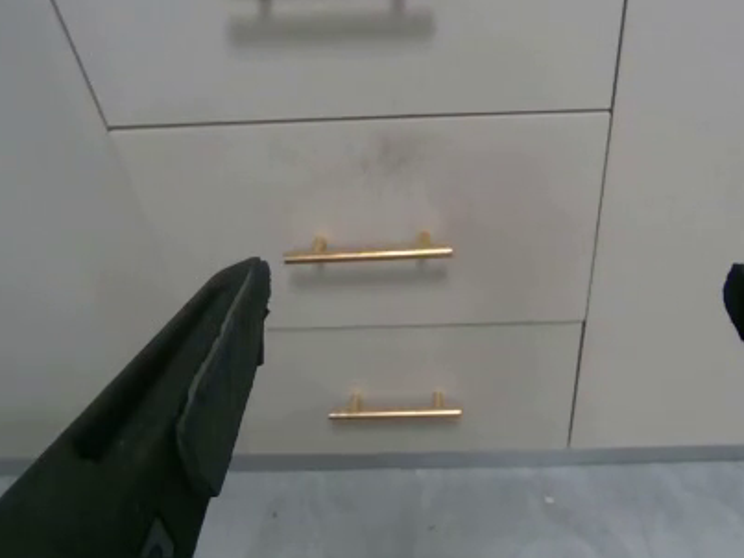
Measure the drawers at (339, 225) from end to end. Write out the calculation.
Physical size: about 41.1 cm
Edges: (158, 231), (595, 218)
Size in the image = sqrt((595 - 158)^2 + (231 - 218)^2) = 437 px
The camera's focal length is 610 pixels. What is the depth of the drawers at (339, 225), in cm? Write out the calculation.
Depth = focal length * physical size / size in the image = 610 * 41.1 / 437 = 57.4 cm
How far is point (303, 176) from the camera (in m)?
0.531
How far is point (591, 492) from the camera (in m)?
0.794
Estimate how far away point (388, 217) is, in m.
0.562
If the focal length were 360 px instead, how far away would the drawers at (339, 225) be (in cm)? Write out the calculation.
Depth = focal length * physical size / size in the image = 360 * 41.1 / 437 = 33.9 cm
